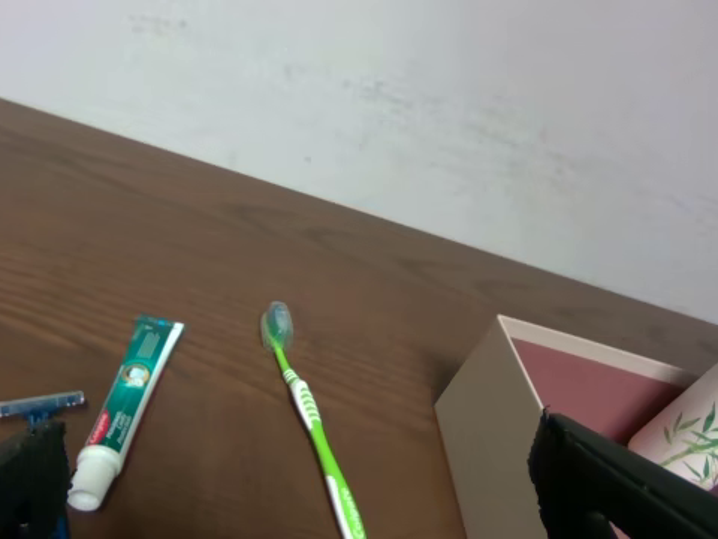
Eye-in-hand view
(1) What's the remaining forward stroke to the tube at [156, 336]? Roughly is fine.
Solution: It's 20 centimetres.
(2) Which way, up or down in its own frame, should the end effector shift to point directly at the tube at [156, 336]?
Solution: It's down.
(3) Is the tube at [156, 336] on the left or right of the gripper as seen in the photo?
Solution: Hmm, left.
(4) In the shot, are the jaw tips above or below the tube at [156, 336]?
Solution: The jaw tips appear below the tube at [156, 336] in the shot.
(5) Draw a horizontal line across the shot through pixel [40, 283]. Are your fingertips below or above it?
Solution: In the shot, the fingertips are below pixel [40, 283].
